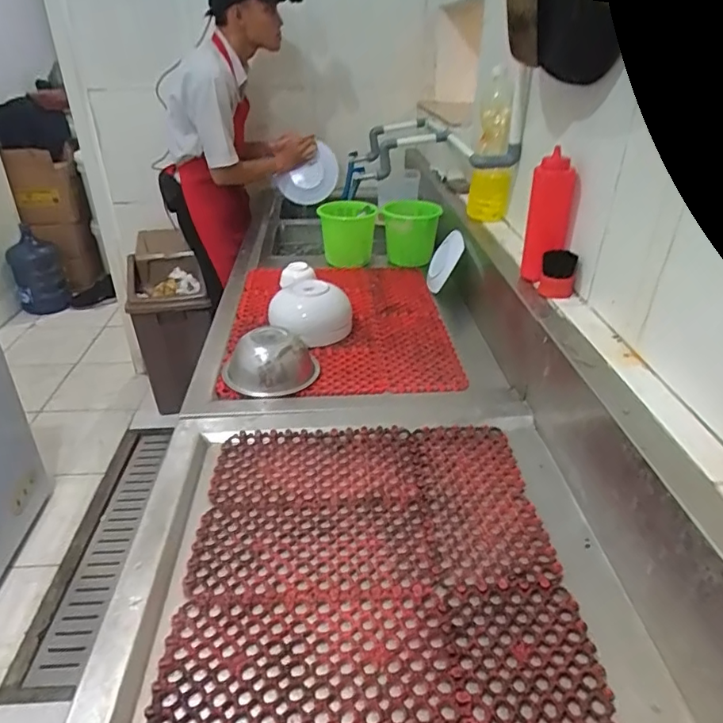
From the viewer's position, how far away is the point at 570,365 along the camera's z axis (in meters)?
0.730

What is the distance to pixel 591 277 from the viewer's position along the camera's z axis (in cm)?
86.8

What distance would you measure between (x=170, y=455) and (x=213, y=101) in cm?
105.4

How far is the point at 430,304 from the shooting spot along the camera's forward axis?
50.39 inches

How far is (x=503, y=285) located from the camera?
1.127 metres

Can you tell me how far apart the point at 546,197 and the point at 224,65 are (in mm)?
1057

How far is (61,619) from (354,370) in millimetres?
1300

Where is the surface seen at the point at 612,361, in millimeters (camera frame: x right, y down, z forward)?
(330, -1, 722)

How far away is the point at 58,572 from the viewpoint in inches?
69.65

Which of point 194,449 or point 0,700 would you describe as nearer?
point 194,449

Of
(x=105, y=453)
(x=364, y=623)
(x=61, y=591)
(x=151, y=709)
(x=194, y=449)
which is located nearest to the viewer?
(x=151, y=709)

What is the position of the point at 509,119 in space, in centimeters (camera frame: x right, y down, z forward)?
(32.2, -52.8, 119.7)

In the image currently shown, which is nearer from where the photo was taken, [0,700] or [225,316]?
[225,316]

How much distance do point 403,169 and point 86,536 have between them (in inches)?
68.02

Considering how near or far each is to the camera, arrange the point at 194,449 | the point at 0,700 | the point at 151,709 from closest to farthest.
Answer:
1. the point at 151,709
2. the point at 194,449
3. the point at 0,700

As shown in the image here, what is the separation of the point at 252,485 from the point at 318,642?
0.832 feet

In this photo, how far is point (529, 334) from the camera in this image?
0.885 meters

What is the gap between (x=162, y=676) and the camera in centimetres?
52.6

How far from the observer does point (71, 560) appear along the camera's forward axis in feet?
6.008

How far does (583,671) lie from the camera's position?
0.534 meters

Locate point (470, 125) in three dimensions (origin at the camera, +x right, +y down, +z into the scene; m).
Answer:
(0.314, -0.680, 1.583)

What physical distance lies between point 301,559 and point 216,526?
0.123 m

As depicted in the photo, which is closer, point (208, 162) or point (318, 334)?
point (318, 334)
